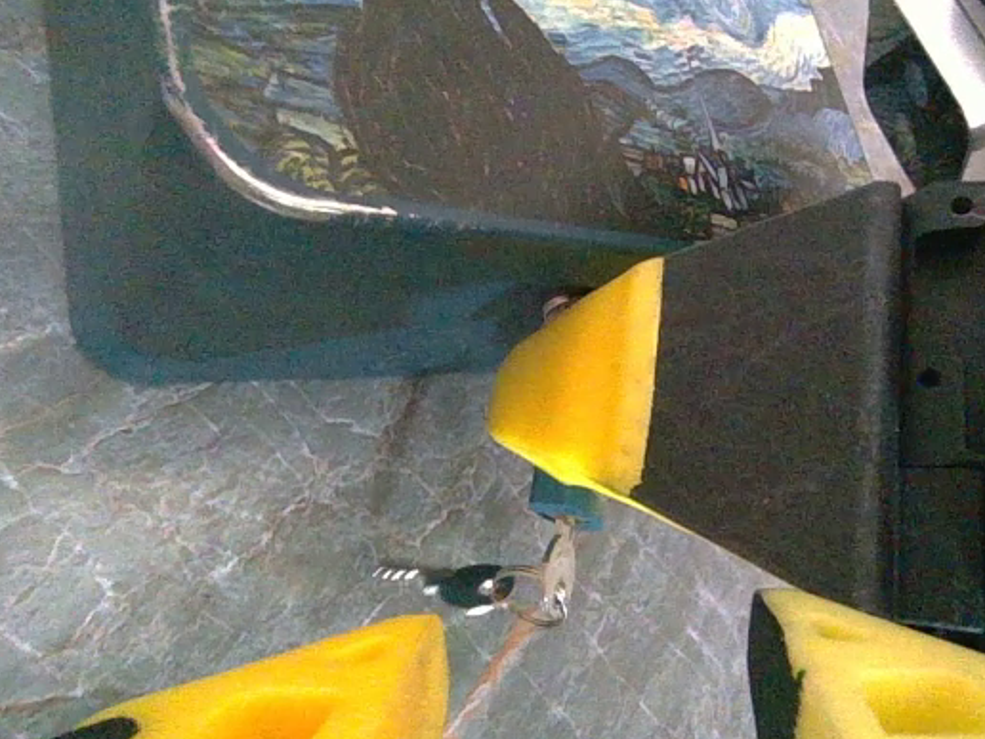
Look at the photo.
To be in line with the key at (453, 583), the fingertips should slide 3 centimetres to the left.
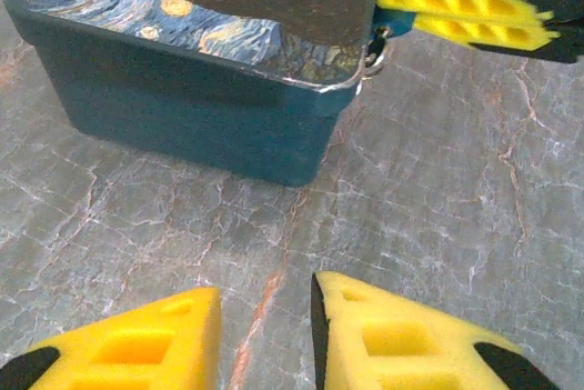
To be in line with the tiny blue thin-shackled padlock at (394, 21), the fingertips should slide 5 centimetres to the right.
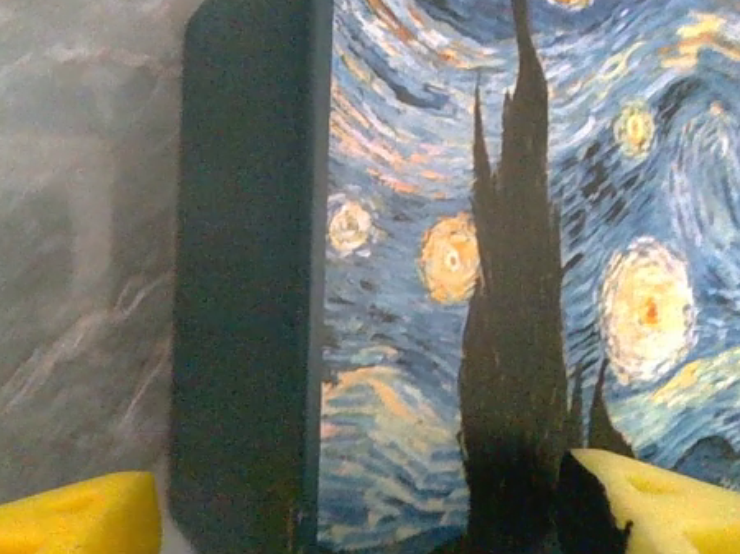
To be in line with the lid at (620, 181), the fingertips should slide 4 centimetres to the right.
